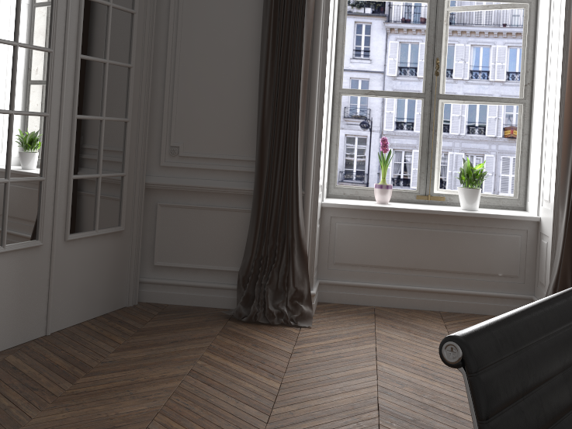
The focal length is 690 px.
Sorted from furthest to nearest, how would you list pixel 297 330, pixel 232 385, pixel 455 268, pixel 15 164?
pixel 455 268 > pixel 297 330 > pixel 15 164 > pixel 232 385

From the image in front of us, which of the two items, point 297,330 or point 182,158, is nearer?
point 297,330

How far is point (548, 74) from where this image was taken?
4.46 metres

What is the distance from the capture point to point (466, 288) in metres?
4.72

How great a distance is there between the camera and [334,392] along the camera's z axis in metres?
3.20

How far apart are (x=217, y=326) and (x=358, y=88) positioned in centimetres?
436

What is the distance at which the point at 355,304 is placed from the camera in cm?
481

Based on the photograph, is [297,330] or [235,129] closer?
[297,330]

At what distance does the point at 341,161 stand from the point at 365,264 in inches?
127

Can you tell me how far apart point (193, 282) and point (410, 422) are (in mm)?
2017

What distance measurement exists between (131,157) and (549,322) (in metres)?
3.62

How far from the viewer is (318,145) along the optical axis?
4.37 m

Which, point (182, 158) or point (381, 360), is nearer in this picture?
point (381, 360)

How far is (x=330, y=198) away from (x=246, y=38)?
53.8 inches

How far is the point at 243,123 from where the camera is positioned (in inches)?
174

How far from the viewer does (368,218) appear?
4751 millimetres

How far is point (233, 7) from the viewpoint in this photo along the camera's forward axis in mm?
4351

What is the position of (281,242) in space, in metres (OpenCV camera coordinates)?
(-0.03, 0.17, 4.36)

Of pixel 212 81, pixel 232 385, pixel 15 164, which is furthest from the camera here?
pixel 212 81

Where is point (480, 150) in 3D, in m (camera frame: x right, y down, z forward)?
(2.21, -0.72, 7.68)

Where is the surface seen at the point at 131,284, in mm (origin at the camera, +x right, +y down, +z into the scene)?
(-971, 432, 4470)

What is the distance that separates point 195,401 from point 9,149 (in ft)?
4.93

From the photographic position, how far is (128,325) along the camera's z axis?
13.4 feet
